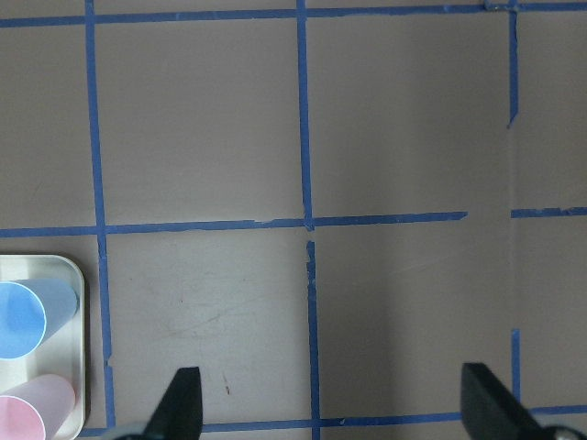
Q1. teleop check: sideways distance from claw to the cup at x=31, y=324, in centimeters? A rough figure will do. Digits only. Count right as positive.
A1. -31

Q2. please estimate depth for the cup at x=31, y=324
Measure in centimeters. A rough figure will do. Digits only.
A2. 48

